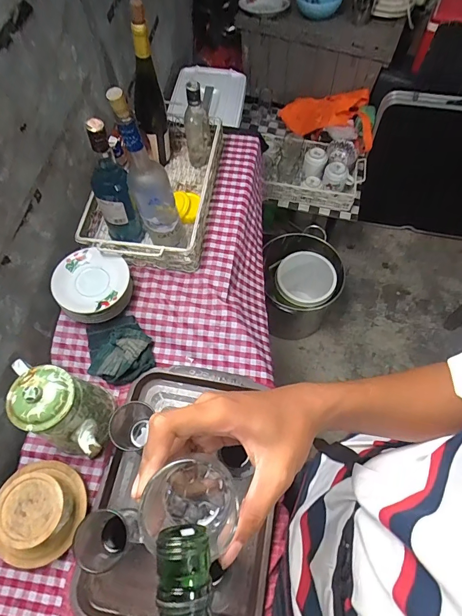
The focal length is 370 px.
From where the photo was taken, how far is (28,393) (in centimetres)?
52.7

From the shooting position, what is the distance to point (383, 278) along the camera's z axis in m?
1.729

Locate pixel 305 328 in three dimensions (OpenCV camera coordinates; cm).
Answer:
(31.8, 8.6, 158.0)

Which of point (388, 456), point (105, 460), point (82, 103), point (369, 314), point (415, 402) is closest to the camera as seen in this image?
point (415, 402)

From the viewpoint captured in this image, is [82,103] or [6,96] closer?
[6,96]

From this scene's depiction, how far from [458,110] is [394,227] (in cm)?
58.3

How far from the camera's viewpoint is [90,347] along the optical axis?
772 millimetres

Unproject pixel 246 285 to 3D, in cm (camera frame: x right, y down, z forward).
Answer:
(3.8, -5.2, 88.2)

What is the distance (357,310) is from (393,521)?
1426mm

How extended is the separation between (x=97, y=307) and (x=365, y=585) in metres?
0.599

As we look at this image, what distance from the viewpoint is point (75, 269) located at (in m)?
0.755

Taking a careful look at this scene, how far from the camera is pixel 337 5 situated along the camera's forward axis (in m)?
1.236

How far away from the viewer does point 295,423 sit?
26.4 cm

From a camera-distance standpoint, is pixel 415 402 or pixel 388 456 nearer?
pixel 415 402

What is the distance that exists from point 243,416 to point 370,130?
4.896 ft

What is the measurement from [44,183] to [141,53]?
0.314 m

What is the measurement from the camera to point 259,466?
0.796ft

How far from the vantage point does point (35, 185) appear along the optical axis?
26.32 inches

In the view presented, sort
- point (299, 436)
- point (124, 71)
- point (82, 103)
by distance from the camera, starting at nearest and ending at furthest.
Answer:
point (299, 436) → point (82, 103) → point (124, 71)

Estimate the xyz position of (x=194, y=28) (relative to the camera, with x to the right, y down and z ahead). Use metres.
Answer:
(-0.146, -1.107, 1.473)

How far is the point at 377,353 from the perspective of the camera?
155.5 centimetres

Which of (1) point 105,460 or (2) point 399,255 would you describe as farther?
(2) point 399,255

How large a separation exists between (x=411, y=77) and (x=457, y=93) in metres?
0.169
